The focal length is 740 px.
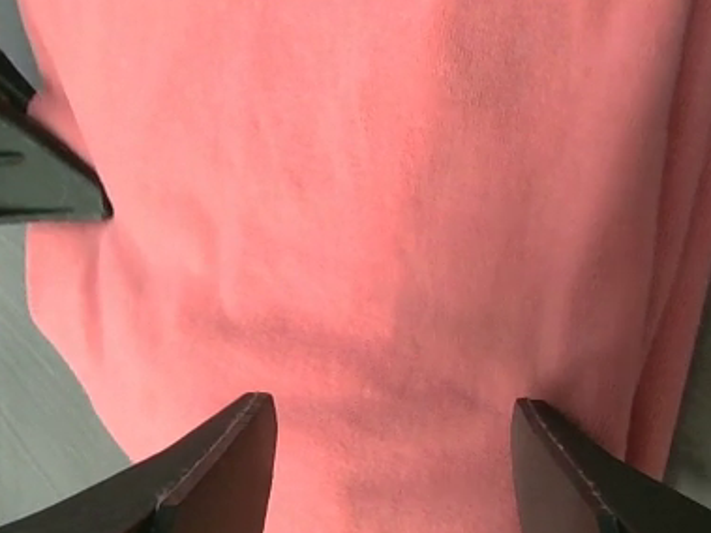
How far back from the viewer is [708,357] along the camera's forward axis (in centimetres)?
12.9

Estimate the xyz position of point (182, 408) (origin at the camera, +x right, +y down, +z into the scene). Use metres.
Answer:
(-0.056, 0.047, 0.241)

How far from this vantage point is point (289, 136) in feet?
0.627

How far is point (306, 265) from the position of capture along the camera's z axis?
19.1 centimetres

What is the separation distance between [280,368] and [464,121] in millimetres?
90

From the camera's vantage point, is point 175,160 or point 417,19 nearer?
point 417,19

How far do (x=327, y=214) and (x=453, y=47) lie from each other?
0.054 m

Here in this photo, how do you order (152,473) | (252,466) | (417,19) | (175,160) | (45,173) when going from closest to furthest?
(152,473), (252,466), (417,19), (175,160), (45,173)

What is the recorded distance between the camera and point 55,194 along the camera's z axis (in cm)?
28.3

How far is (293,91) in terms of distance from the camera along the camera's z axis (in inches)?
7.44

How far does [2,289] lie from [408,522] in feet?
1.162

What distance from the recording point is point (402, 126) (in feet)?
0.526

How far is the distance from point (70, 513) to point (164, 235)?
168 millimetres

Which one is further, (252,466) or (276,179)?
(276,179)

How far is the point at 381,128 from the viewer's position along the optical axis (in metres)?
0.165

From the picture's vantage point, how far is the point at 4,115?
0.276 m

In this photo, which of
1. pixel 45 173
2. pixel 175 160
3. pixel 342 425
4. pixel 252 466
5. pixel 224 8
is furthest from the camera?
pixel 45 173

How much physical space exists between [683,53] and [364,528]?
13.0cm

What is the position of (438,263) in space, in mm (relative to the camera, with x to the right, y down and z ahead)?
(18, 0, 158)

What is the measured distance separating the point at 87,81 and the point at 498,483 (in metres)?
0.199

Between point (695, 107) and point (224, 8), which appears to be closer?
point (695, 107)

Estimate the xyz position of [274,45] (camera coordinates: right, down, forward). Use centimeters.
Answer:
(-2.0, -5.5, 19.2)

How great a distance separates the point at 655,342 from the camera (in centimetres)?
12.9
